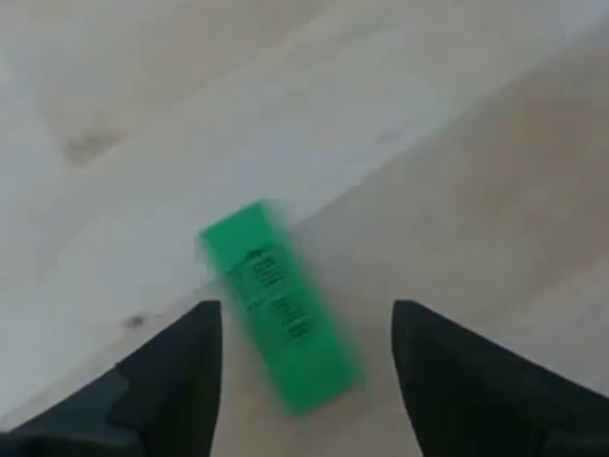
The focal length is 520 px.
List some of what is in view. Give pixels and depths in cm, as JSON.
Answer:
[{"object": "green eraser", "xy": [279, 310], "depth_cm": 12.3}]

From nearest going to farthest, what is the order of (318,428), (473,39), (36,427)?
1. (36,427)
2. (318,428)
3. (473,39)

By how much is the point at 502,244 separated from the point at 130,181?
0.10 meters

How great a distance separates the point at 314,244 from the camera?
0.13m

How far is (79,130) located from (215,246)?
0.176ft

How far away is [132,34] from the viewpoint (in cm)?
14.7

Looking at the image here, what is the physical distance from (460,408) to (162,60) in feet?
0.39

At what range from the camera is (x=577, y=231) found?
0.435ft

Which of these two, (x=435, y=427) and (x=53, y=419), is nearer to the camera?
(x=53, y=419)

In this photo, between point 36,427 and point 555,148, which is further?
point 555,148

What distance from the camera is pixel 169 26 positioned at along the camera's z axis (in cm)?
14.7

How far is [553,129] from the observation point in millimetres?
138

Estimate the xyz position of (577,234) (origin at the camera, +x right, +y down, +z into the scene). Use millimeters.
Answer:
(67, 2, 132)

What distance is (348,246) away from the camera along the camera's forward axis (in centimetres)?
13.2

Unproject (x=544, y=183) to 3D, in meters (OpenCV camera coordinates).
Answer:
(0.060, -0.011, 0.135)

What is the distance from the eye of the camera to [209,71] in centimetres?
14.4

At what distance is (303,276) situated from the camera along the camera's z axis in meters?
0.13
